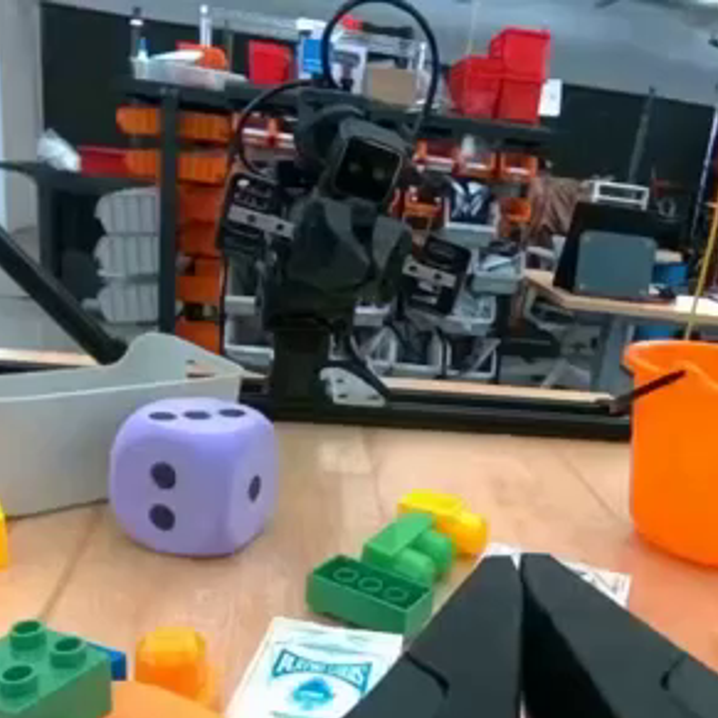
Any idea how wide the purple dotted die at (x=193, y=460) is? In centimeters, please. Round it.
10 cm

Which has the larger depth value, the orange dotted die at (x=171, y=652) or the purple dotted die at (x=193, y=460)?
The purple dotted die

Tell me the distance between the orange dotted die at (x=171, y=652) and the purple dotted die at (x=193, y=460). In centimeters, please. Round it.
17 cm

